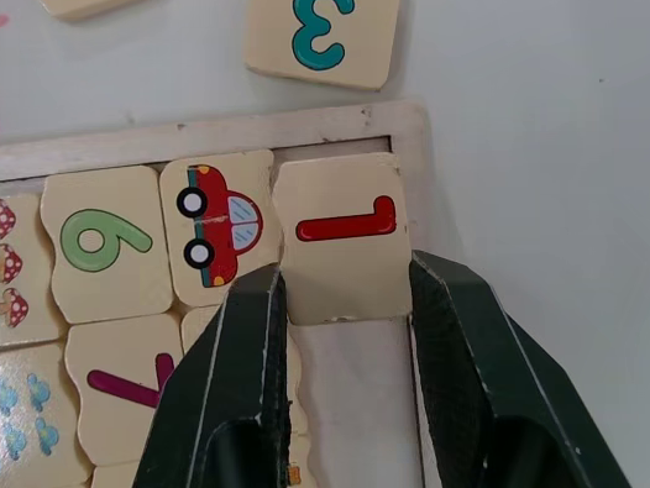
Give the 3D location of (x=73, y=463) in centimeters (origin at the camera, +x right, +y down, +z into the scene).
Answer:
(-6.2, 5.4, 11.4)

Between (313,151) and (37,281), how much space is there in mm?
71

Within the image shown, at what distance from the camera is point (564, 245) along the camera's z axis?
4.92 inches

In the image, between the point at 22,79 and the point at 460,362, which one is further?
the point at 22,79

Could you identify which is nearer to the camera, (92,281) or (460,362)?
(460,362)

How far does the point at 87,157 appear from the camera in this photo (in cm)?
10.9

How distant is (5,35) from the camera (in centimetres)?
10.7

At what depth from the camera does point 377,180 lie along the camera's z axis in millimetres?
99

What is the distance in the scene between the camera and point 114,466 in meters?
0.115

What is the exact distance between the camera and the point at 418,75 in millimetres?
116

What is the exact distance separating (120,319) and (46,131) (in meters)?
0.047

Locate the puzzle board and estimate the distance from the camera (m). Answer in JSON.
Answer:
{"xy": [187, 138], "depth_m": 0.111}

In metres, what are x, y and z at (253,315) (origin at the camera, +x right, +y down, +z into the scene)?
(-0.011, 0.012, 0.077)

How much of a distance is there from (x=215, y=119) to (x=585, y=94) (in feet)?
0.296

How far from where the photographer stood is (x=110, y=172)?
10.9cm

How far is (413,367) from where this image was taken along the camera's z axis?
0.123 metres

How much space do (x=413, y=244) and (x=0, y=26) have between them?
10.9cm

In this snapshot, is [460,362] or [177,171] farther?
[177,171]
